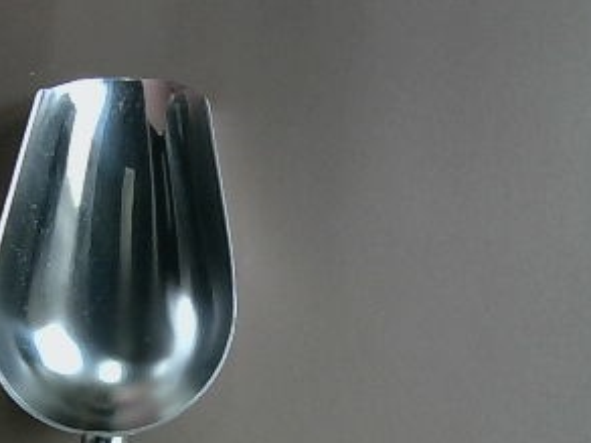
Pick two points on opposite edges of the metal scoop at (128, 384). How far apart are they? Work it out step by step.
Real span ≈ 7.8 cm
Edges: (3, 384), (209, 384)
Span in the image = 209 − 3 = 206 px
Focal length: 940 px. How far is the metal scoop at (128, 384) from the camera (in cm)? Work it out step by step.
Distance from the camera = focal length × real span ÷ span in the image = 940 × 7.8 ÷ 206 = 35.6 cm
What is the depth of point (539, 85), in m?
0.380
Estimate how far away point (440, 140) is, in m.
0.384
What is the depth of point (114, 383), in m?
0.373
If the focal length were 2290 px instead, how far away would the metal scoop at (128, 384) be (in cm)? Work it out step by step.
Distance from the camera = focal length × real span ÷ span in the image = 2290 × 7.8 ÷ 206 = 86.7 cm
